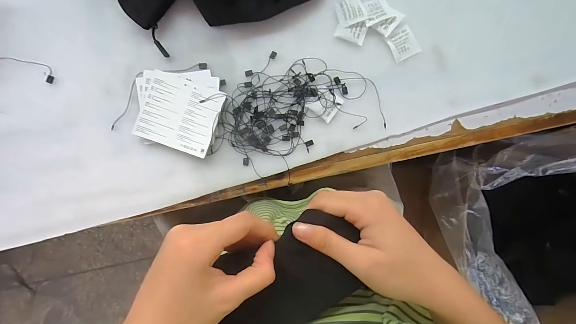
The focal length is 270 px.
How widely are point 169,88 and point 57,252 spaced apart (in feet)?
3.68

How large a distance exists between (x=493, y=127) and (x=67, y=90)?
0.59m

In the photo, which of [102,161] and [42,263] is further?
[42,263]

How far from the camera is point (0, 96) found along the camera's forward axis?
0.35 metres

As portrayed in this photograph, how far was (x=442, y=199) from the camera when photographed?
22.41 inches

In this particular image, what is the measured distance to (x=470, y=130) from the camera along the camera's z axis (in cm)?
37.9

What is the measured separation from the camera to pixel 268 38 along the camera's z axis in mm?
365

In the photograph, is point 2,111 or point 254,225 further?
point 2,111

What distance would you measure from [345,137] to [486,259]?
43.3 centimetres

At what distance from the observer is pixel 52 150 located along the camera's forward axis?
1.201ft

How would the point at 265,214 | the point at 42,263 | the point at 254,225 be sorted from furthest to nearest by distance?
the point at 42,263 > the point at 265,214 > the point at 254,225

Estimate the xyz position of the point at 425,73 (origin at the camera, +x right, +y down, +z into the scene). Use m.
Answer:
(0.189, -0.121, 0.370)

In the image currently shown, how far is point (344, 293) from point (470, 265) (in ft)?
1.56

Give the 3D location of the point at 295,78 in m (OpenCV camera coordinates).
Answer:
(0.010, -0.113, 0.366)

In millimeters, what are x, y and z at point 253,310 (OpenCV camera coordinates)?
(-29, 124, 224)

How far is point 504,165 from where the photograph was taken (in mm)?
538

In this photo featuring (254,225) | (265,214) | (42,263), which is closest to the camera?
(254,225)

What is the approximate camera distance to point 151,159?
1.187ft

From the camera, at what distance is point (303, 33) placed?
36.7cm

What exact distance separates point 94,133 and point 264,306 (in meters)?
0.32

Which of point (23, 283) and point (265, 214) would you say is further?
point (23, 283)

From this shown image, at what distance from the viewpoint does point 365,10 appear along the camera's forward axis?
1.201 feet

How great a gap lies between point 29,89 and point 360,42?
1.456ft
